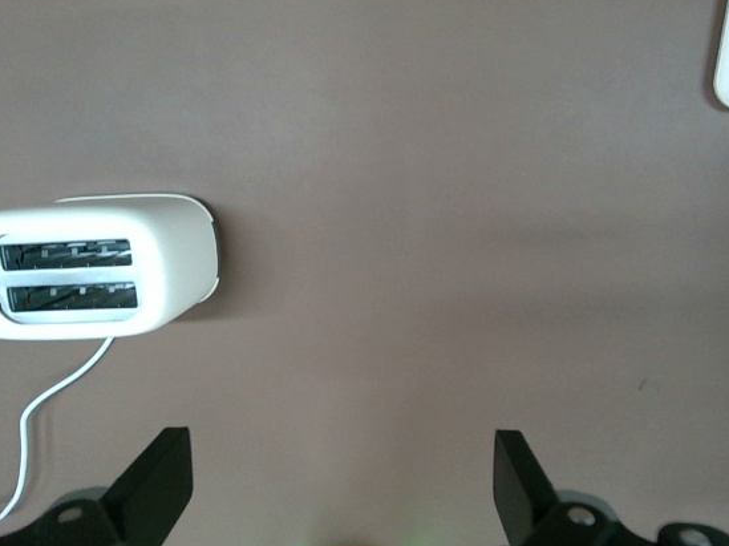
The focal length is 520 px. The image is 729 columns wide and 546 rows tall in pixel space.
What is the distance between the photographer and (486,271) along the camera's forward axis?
62.9cm

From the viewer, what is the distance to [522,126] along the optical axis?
59.5 cm

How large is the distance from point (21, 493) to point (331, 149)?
2.061 feet

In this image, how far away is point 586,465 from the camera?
0.673m

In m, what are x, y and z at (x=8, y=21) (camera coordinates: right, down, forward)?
(-0.411, -0.290, 0.594)

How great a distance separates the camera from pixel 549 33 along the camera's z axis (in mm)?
574

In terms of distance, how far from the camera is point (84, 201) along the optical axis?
594mm

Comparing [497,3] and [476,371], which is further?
[476,371]

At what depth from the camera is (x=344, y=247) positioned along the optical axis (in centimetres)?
63.1

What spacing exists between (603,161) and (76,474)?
2.604 feet

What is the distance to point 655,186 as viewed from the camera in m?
0.603

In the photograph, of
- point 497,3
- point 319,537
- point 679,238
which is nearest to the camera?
point 497,3

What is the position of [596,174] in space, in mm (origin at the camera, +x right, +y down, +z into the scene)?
(276, -117, 602)

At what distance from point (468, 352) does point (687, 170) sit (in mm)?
340

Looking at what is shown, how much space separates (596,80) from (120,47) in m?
0.553

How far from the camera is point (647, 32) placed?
1.869 feet

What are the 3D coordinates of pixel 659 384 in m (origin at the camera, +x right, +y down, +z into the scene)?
(0.377, 0.143, 0.648)

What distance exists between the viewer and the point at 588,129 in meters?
0.593

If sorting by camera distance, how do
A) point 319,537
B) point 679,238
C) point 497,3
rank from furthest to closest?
point 319,537, point 679,238, point 497,3

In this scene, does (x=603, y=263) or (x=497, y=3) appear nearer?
(x=497, y=3)

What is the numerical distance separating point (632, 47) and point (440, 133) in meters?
0.238

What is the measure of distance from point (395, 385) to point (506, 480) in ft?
1.739

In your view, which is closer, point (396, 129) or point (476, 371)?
point (396, 129)
